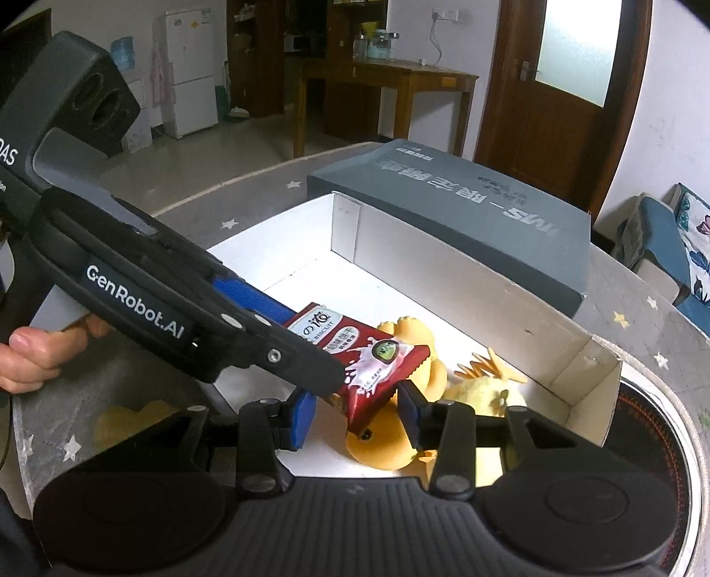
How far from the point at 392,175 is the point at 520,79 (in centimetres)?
206.6

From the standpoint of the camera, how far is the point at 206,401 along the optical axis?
8.26 inches

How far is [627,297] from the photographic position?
32.1 cm

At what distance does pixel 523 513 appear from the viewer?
41mm

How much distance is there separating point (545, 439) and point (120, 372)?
0.285 meters

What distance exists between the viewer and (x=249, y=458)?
0.065 m

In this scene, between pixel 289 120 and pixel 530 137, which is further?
pixel 289 120

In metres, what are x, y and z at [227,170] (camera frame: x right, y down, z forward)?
(-0.910, -0.986, 2.100)

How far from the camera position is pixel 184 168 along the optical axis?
215.7cm

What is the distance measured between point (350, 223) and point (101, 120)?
0.221m

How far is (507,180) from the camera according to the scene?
34.8 cm

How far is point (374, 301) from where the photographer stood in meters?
0.284

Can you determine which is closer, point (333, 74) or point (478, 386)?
point (478, 386)

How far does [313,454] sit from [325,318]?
0.084 meters

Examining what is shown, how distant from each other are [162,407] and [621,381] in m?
0.381

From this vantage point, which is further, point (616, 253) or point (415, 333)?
point (616, 253)

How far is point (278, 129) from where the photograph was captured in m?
2.809

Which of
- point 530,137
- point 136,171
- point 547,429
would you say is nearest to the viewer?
point 547,429

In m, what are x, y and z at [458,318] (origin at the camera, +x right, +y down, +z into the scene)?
(0.085, 0.008, 0.261)

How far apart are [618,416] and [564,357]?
0.102 meters

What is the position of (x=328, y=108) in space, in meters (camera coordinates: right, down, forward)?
(-0.234, -1.763, 2.522)

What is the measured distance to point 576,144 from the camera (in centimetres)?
153.1

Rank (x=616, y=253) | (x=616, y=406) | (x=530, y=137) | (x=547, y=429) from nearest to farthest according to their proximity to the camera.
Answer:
(x=547, y=429) < (x=616, y=406) < (x=616, y=253) < (x=530, y=137)
